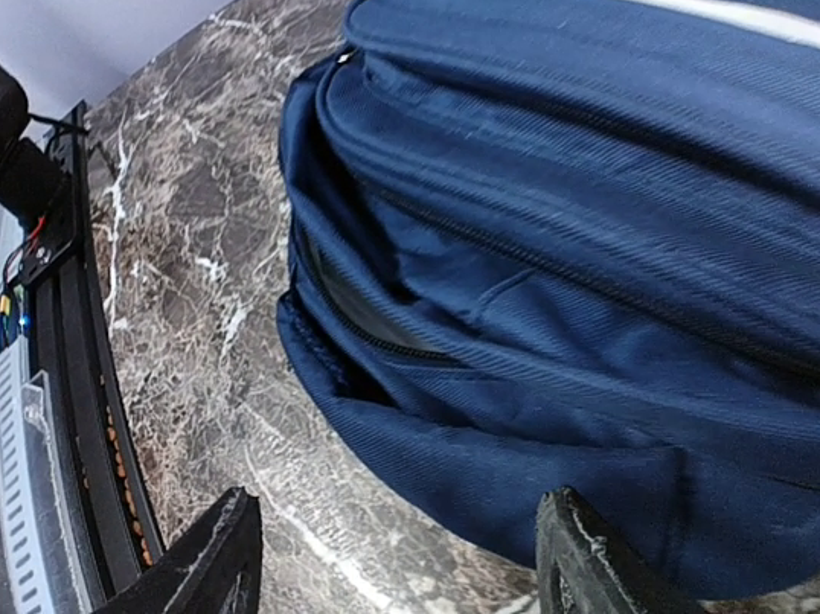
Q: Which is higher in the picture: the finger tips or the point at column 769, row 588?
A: the finger tips
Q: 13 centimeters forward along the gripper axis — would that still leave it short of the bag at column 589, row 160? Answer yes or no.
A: no
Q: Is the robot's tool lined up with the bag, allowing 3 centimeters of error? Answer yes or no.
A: no
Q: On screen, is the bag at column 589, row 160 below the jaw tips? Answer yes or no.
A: no
